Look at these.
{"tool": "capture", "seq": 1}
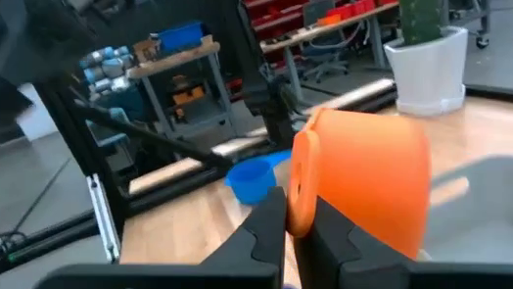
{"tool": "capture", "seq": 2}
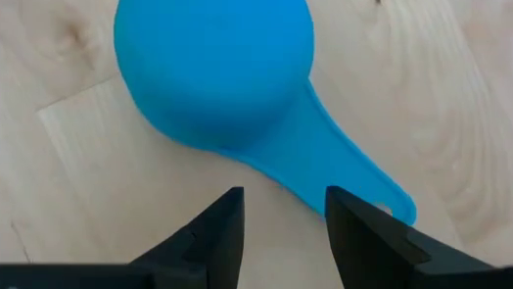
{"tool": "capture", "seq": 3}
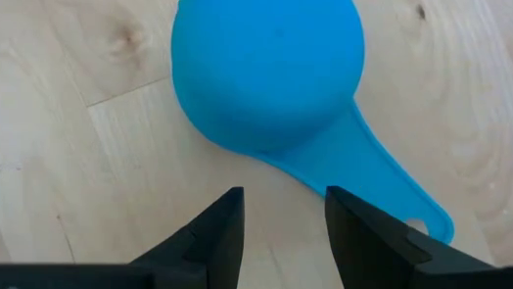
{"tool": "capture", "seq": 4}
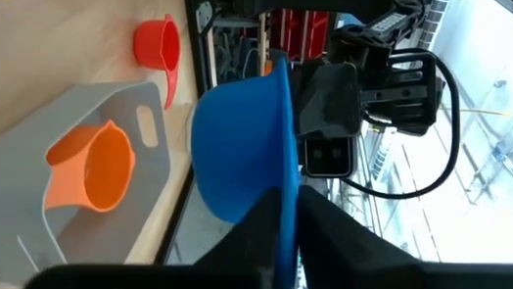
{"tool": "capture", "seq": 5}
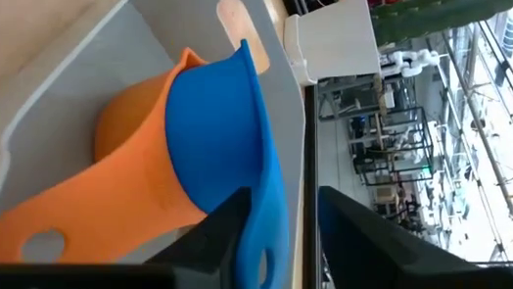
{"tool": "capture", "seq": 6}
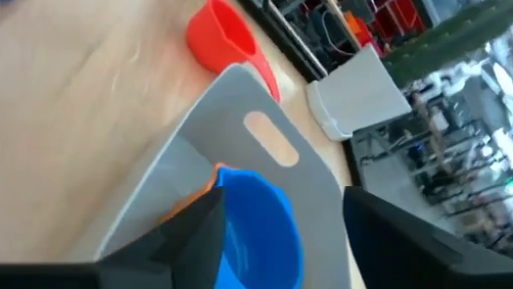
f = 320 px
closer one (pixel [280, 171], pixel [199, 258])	Pixel [199, 258]
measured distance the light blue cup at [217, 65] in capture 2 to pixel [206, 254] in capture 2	5 cm
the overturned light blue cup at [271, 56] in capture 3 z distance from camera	9 cm
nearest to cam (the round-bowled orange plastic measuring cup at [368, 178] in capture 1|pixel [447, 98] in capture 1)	The round-bowled orange plastic measuring cup at [368, 178] in capture 1
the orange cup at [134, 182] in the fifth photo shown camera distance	11 cm
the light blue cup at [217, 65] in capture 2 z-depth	9 cm
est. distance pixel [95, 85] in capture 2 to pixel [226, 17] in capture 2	6 cm
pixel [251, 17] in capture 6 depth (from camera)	53 cm
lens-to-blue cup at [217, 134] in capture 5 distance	12 cm
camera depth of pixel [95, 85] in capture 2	12 cm
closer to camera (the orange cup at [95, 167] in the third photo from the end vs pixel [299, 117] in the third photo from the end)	Pixel [299, 117] in the third photo from the end
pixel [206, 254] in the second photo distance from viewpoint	6 cm
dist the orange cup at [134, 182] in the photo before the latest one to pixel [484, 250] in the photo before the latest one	460 cm
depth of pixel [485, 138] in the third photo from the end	317 cm
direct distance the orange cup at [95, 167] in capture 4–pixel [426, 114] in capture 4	32 cm
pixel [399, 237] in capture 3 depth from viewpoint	7 cm
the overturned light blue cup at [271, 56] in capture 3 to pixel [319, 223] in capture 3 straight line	7 cm
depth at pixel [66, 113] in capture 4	26 cm
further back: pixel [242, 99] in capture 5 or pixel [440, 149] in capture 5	Pixel [440, 149] in capture 5
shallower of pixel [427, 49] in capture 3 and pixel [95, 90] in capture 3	Pixel [95, 90] in capture 3
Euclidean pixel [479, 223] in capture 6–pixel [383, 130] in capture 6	169 cm
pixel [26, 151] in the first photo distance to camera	530 cm
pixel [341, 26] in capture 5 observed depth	48 cm
